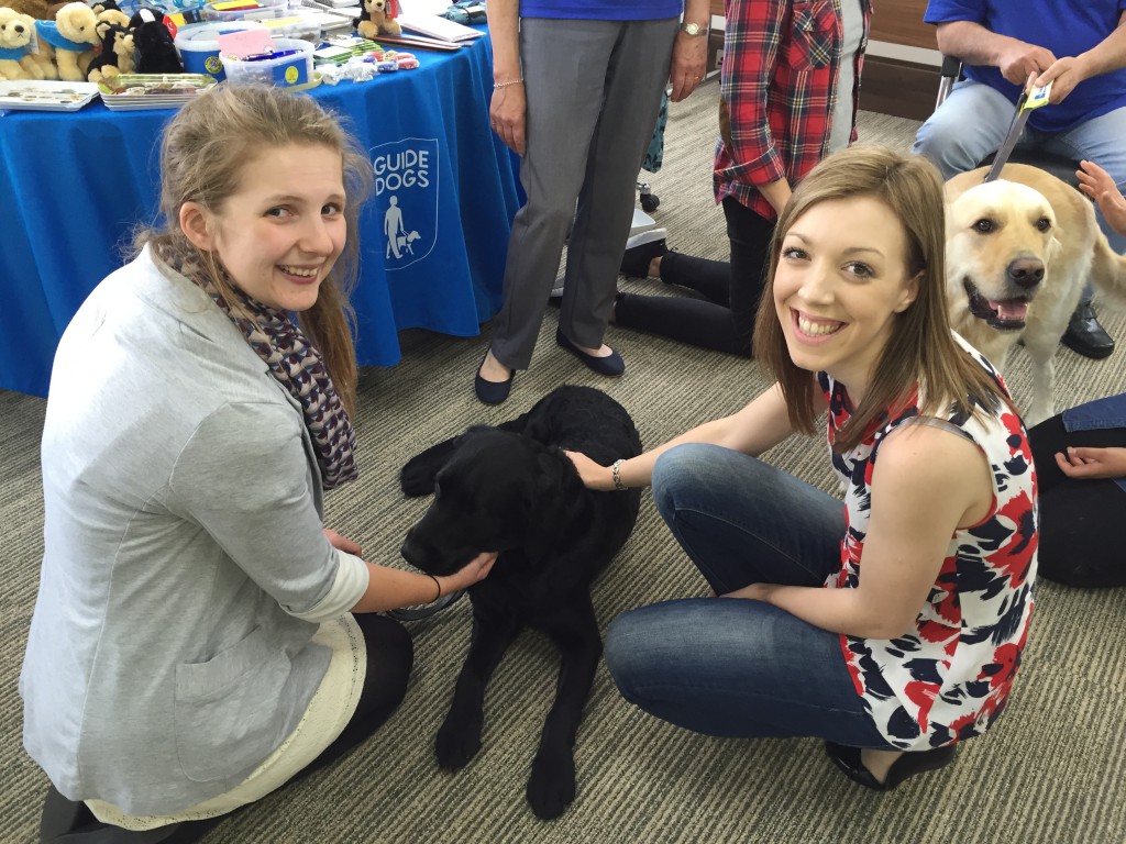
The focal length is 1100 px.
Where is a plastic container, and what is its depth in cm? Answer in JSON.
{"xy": [274, 66], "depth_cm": 208.7}
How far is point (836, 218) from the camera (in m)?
1.390
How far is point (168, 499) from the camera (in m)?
1.317
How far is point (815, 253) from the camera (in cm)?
141.5
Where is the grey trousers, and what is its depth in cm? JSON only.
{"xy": [578, 170], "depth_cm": 237.5}
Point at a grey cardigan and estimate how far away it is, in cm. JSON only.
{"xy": [173, 556], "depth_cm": 138.9}
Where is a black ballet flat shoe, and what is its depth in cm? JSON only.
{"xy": [894, 770], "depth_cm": 169.6}
